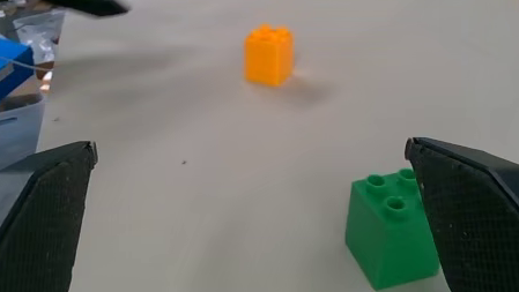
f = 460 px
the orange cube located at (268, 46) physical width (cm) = 4.1
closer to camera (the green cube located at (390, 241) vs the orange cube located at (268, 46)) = green cube
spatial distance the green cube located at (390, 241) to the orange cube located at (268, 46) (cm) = 20.7
